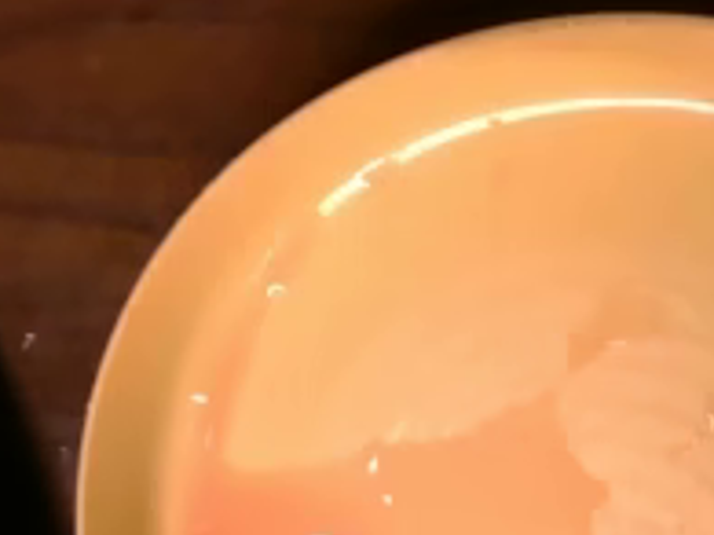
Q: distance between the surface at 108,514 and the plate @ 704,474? approx. 10.6 centimeters
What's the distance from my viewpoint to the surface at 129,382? approx. 20.9 centimeters
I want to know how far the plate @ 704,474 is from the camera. approx. 19.9 centimeters
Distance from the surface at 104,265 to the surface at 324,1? approx. 6.8 centimeters
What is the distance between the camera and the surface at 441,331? approx. 20.5 centimeters
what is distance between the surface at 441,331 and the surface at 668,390 approx. 3.9 centimeters
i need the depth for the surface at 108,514 approx. 21.7 centimeters
